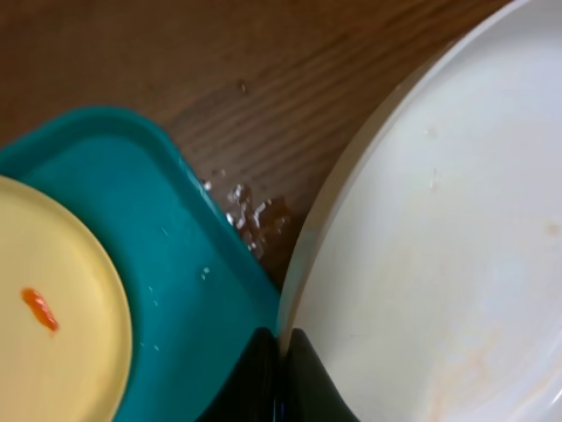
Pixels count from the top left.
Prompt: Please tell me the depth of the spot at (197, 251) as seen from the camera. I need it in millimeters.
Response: 248 mm from the camera.

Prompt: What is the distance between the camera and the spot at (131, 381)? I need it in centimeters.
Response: The camera is 23.4 cm from the spot at (131, 381).

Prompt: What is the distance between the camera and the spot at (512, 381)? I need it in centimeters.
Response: 13.8 cm or so.

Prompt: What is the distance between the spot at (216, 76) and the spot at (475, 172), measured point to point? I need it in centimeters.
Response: Best guess: 20.4 cm.

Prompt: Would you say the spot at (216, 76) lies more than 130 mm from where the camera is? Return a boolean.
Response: true

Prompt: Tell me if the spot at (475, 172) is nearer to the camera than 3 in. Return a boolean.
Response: false

